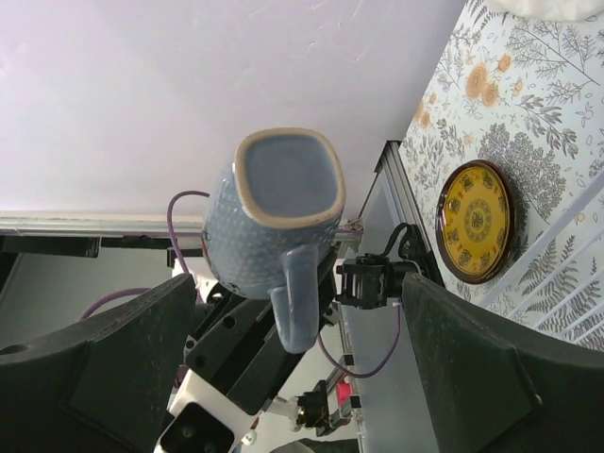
Along the gripper's forward direction, how far do the fingertips have left to the mug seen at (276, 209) (centimeters)? Reply in plain English.
The mug lies ahead of the gripper tips, along the gripper axis, by 2 centimeters.
Is the yellow plate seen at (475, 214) to the gripper's left or to its right? Reply in plain English.
The yellow plate is positioned to the gripper's right.
What is the lateral distance, with direction, from the gripper tips to the mug (centimeters)? Reply in plain English.
The sideways correction needed to align the end effector with the mug is 1 centimeter left.
How far ahead along the tool axis is the yellow plate from the TCP (centimeters)? Reply in plain English.
Ignoring sideways offset, the yellow plate is ahead of the fingertips along the tool axis by 24 centimeters.
